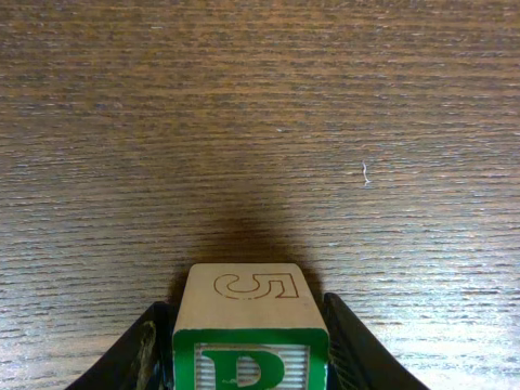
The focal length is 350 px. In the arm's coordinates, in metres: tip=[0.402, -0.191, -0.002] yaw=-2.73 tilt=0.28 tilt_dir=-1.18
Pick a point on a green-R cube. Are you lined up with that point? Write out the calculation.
Green-R cube: pixel (249, 293)
Spot straight below the gripper: (232, 320)
Offset right in the picture ~ 0.004 m
Offset up in the picture ~ 0.012 m
Picture right, in the arm's axes = (cos(yaw), sin(yaw)) = (cos(-2.73), sin(-2.73)) = (-0.916, -0.400)
Picture up, in the arm's axes = (-sin(yaw), cos(yaw)) = (0.400, -0.916)
Move = offset right * picture right + offset up * picture up = 0.004 * (-0.916, -0.400) + 0.012 * (0.400, -0.916) = (0.001, -0.013) m
Target = tip + move = (0.402, -0.191) + (0.001, -0.013) = (0.403, -0.204) m
Distance to move = sqrt(0.001**2 + (-0.013)**2) = 0.013 m
Lined up (within 0.02 m)? 0.013 < 0.02, so yes
